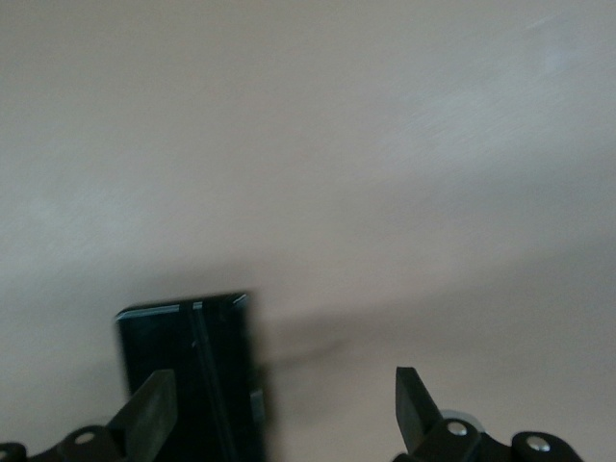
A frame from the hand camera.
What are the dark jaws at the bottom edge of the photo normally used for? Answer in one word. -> Gripping
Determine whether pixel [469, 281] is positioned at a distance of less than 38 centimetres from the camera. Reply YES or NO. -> YES
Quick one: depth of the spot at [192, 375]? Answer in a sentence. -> The camera depth at the spot at [192, 375] is 20.1 centimetres.
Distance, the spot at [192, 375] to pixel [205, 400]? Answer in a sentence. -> The actual distance between the spot at [192, 375] and pixel [205, 400] is close to 1.6 centimetres.
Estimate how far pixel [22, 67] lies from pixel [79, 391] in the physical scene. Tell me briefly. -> Straight-line distance, pixel [79, 391] to pixel [22, 67]: 17.9 centimetres.
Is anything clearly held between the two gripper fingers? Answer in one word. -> No
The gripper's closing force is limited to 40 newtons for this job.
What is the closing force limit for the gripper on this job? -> The closing force limit is 40 newtons.
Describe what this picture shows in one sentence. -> A dim wrist-camera view shows a plain greyish surface with a dark, glossy rectangular object at the lower left and the two black fingers of a gripper along the bottom edge.
